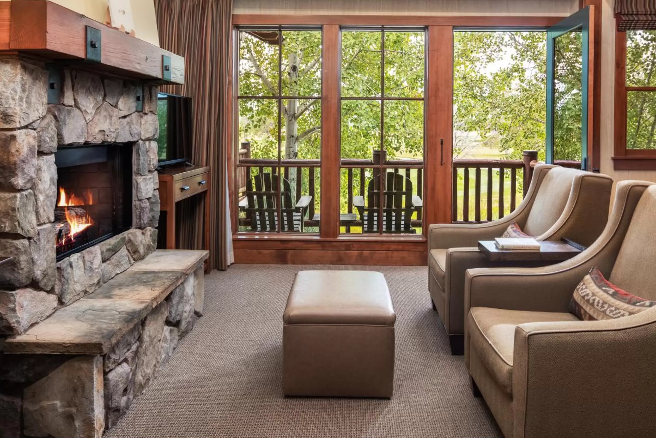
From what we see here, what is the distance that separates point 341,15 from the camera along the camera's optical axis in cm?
550

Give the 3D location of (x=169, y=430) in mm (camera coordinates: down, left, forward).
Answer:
(819, 613, 2520)

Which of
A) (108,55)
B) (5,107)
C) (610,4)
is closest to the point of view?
(5,107)

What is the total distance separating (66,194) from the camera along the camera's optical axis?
306cm

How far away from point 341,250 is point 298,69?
5.52ft

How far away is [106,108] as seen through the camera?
10.6 feet

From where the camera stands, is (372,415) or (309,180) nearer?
(372,415)

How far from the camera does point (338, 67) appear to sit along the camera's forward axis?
553 cm

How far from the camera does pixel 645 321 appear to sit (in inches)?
76.7

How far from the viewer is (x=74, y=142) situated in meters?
2.86

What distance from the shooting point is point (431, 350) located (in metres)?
3.45

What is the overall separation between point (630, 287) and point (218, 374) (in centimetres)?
188

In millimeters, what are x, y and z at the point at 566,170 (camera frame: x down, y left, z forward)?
(-280, -1374, 3631)

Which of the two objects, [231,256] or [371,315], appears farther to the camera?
[231,256]

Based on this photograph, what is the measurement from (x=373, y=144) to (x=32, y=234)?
5.08 metres

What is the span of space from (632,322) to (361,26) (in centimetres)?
417

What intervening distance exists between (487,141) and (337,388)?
8122 mm

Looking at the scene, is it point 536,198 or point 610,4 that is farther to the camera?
point 610,4

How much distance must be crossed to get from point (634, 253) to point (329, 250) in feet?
11.2

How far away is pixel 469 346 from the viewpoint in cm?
277

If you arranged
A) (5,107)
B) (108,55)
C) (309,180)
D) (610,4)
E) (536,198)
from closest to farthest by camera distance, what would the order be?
1. (5,107)
2. (108,55)
3. (536,198)
4. (610,4)
5. (309,180)

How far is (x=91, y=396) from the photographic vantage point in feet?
7.70

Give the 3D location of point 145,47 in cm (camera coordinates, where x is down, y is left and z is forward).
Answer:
(-87, 93, 328)
